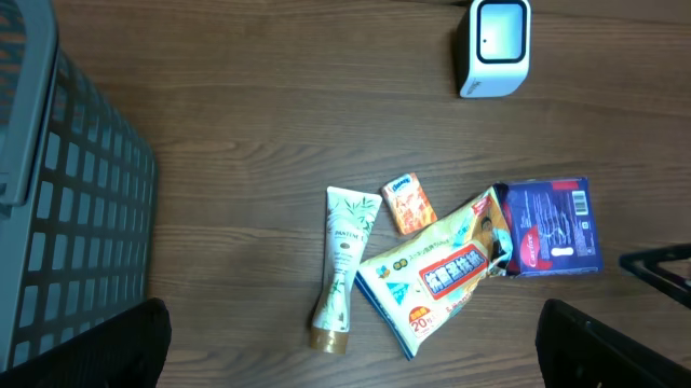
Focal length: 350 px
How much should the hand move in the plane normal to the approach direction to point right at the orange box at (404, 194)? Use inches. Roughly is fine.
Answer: Right: 3 in / down: 6 in
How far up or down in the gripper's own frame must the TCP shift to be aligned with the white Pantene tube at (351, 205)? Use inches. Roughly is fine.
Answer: Down: 6 in
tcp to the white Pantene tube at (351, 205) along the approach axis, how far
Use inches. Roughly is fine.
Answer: 14 in
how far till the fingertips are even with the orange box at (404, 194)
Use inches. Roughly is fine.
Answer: 14 in
